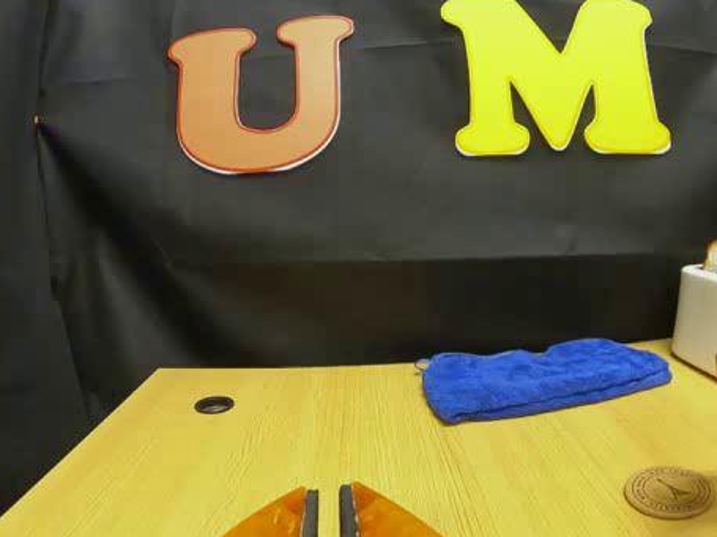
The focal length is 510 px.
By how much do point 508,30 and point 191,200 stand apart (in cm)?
56.9

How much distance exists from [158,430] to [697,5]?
1106mm

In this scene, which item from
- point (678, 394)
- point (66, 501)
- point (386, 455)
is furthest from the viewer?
point (678, 394)

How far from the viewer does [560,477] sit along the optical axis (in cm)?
41.5

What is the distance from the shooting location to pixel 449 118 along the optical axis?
2.284 feet

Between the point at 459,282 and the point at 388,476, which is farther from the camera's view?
the point at 459,282

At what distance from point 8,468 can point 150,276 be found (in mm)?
451

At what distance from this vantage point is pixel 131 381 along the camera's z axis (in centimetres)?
79.2

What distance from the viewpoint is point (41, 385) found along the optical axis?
0.710 meters

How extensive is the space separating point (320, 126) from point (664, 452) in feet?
2.158

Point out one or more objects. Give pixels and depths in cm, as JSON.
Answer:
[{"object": "round coaster", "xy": [670, 490], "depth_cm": 35.6}, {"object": "blue towel", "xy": [544, 378], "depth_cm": 58.6}, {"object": "white toaster", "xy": [714, 315], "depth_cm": 55.8}, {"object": "wooden table", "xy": [213, 481], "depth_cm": 43.3}]

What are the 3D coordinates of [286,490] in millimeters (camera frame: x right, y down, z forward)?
(-65, 233, 421)

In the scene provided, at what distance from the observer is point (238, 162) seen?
73.1 cm

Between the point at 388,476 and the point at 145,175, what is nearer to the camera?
the point at 388,476

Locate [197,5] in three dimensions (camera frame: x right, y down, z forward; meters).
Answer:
(-0.272, -0.526, 0.739)

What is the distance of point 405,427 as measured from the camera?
54.7 cm

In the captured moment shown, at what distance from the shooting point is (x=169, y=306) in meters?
0.778

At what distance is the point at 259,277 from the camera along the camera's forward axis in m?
0.740
